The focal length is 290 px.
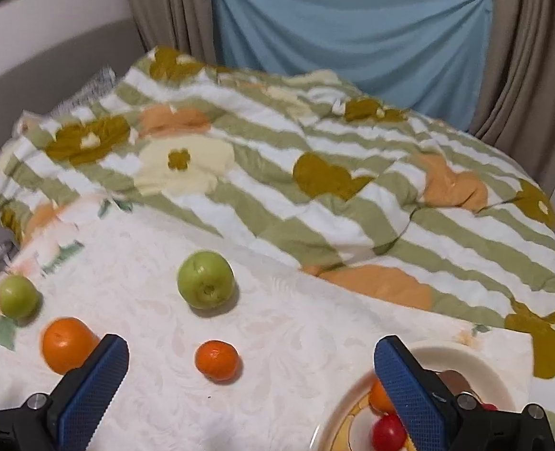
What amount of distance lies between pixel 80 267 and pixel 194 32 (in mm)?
1381

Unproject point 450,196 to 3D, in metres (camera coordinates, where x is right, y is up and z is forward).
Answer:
(0.438, 0.082, 0.646)

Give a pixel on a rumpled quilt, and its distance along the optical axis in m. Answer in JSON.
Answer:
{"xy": [296, 178], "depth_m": 0.663}

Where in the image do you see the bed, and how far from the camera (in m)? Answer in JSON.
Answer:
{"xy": [172, 445], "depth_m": 0.176}

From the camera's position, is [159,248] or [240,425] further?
[159,248]

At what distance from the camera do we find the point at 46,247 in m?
0.321

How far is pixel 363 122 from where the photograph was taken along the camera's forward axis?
0.910 meters

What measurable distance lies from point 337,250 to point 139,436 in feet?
1.351

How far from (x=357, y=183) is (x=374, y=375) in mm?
524

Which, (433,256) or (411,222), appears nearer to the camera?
(433,256)

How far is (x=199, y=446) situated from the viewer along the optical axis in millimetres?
177

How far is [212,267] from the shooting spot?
0.248 metres

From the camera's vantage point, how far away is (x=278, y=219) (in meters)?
0.607

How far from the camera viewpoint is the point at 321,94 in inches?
38.77

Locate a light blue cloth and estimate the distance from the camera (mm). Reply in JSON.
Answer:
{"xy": [349, 29], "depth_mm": 1089}

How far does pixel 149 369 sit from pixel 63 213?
0.304 meters

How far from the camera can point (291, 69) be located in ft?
4.425

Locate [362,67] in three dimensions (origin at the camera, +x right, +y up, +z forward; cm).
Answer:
(41.0, 74.3, 119.2)

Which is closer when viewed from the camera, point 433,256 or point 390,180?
point 433,256

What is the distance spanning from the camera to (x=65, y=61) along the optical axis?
952 mm
